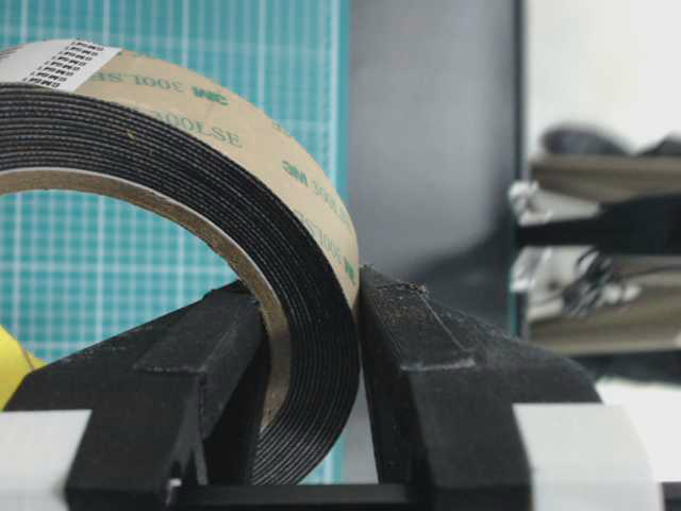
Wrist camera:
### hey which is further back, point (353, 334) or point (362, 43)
point (362, 43)

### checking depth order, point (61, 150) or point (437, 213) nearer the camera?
point (61, 150)

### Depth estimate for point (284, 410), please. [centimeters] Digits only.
14.1

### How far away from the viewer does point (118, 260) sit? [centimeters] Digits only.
43.4

